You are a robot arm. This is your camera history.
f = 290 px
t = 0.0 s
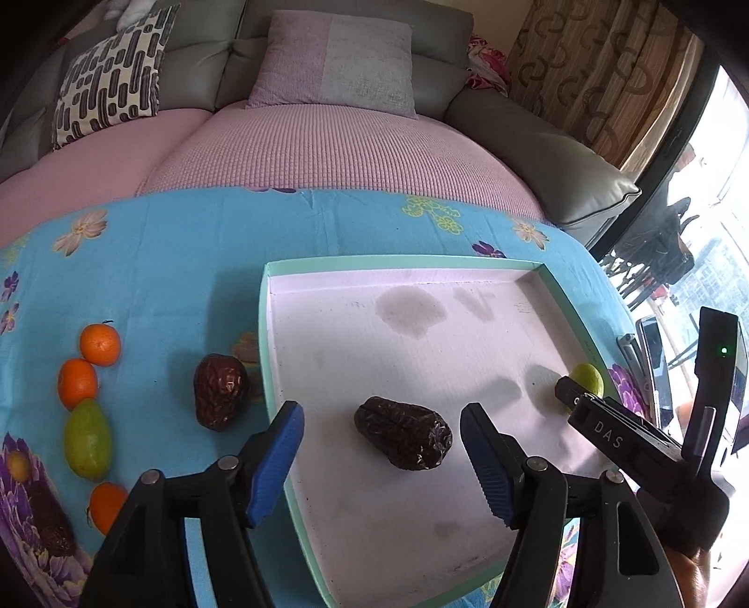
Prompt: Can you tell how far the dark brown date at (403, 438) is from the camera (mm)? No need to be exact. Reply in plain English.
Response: That's 141 millimeters.

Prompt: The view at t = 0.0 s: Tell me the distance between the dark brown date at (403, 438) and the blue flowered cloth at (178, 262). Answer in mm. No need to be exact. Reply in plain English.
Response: Around 224 millimeters.

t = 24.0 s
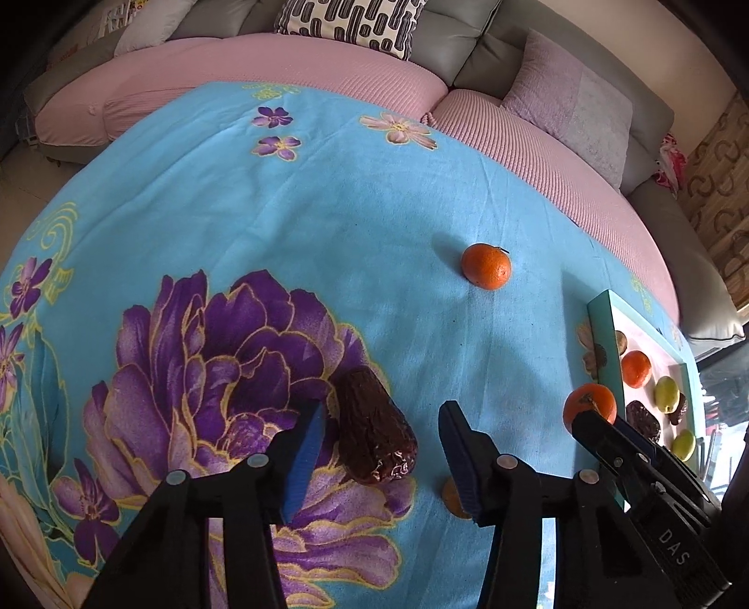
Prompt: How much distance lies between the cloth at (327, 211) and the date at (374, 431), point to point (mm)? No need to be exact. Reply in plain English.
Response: I get 144 millimeters.

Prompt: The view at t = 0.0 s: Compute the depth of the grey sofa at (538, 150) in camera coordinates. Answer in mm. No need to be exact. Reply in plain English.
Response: Estimated at 495 millimeters.

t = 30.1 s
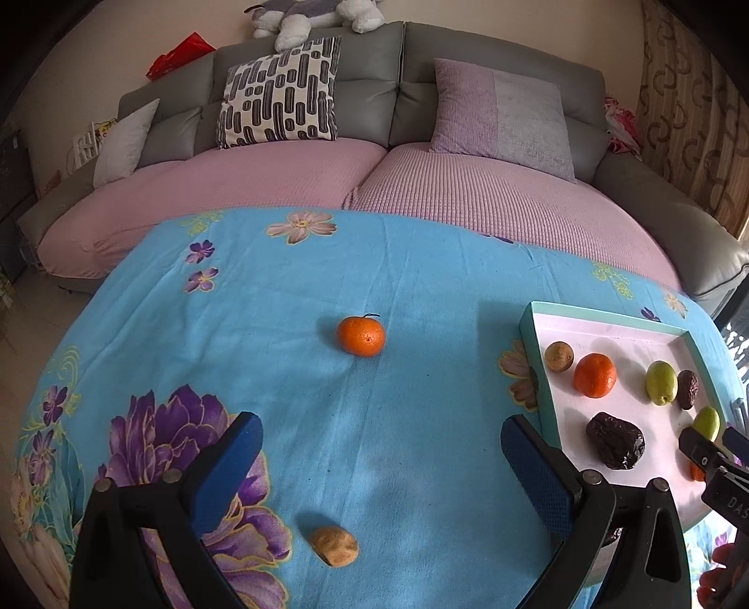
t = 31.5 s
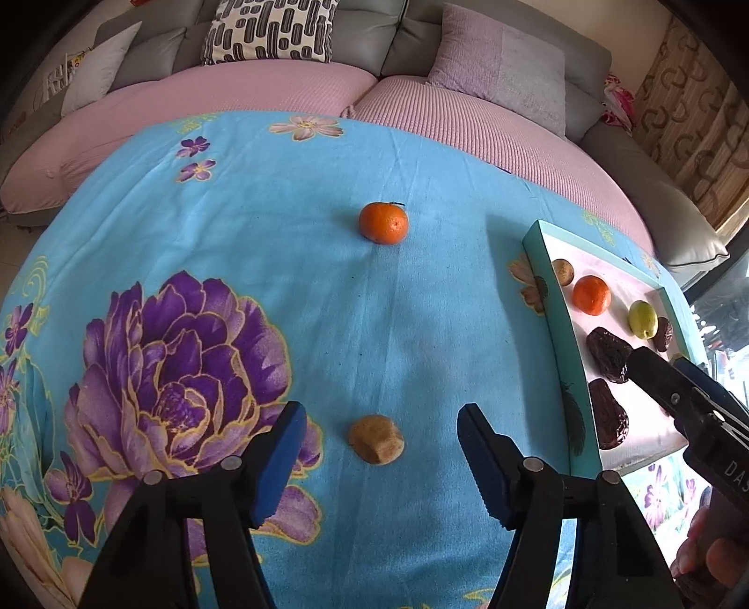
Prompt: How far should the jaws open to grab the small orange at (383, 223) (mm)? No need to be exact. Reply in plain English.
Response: It's about 36 millimeters across.

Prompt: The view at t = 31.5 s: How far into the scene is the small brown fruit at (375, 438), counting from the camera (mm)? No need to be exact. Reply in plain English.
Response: Around 125 millimeters.

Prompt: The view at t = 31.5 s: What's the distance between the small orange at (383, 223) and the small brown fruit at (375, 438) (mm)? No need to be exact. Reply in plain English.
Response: My estimate is 139 millimeters.

